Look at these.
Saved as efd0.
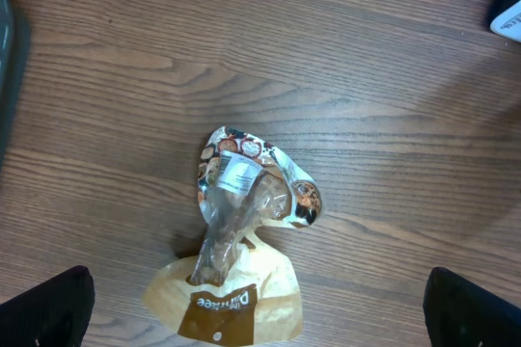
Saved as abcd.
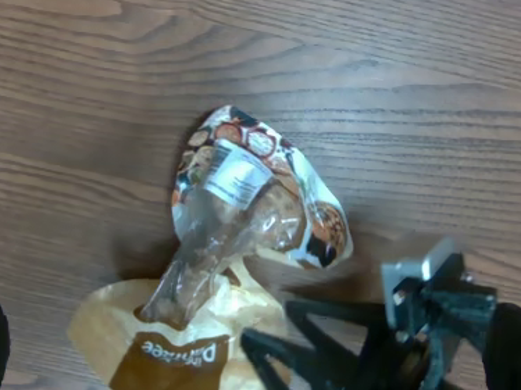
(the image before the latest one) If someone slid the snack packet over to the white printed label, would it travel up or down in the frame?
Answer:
Up.
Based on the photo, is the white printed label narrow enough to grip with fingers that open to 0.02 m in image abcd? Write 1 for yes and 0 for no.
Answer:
0
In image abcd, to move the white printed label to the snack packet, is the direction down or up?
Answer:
Down.
